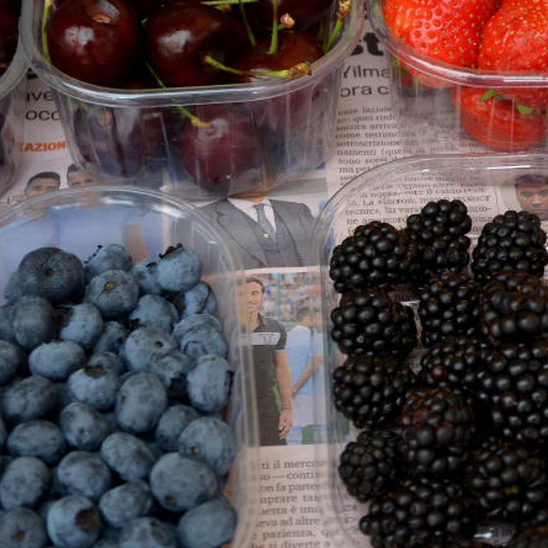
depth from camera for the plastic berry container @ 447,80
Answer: I'd estimate 44.0 centimetres.
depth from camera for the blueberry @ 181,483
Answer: I'd estimate 36.7 centimetres.
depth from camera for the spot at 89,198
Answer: I'd estimate 43.0 centimetres.
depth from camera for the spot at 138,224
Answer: I'd estimate 43.1 centimetres.
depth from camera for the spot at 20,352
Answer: I'd estimate 39.2 centimetres.
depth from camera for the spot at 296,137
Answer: I'd estimate 44.8 centimetres.
